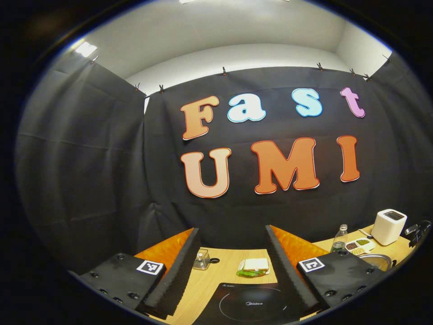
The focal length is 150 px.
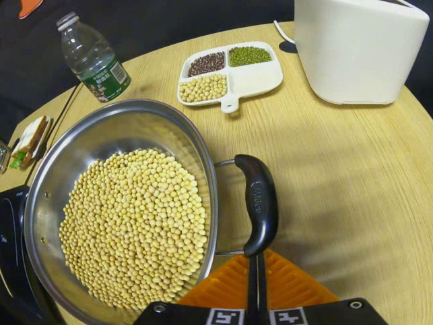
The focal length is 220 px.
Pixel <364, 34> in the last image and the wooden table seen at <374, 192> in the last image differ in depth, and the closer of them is pixel <364, 34> in the last image.
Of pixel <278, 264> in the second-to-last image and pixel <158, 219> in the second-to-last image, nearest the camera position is pixel <278, 264> in the second-to-last image.
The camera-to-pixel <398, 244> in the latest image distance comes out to 13.9 cm.
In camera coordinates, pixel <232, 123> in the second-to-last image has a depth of 70.0 cm.
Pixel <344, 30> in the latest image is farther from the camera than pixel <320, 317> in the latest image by 8.9 cm.
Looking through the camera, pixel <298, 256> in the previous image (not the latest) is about 6.8 cm away.
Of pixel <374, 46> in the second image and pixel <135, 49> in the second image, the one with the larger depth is pixel <135, 49> in the second image.
